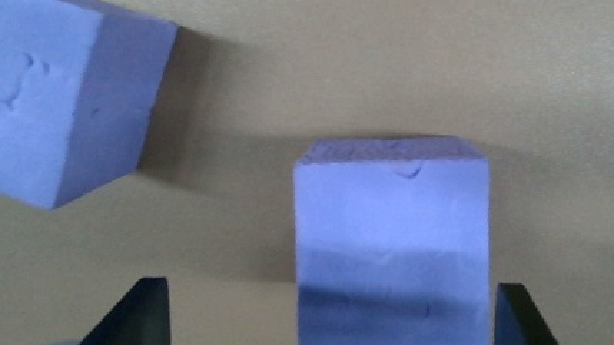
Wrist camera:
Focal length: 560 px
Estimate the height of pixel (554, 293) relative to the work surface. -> Its height is 0.0 cm.
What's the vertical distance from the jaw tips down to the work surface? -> The tips are 5.7 cm up.
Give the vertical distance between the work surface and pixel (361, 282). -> It's 5.8 cm up.
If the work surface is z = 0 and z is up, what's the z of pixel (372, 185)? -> Its height is 5.8 cm.
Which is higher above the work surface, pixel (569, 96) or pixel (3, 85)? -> It's pixel (3, 85).
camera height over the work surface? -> It's 21.8 cm up.
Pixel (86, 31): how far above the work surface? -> It's 5.8 cm up.
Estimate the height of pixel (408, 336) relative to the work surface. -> Its height is 5.8 cm.
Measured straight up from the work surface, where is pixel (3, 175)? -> Its height is 5.8 cm.
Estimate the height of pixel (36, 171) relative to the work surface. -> Its height is 5.8 cm.
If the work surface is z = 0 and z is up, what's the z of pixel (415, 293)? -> It's 5.8 cm up.
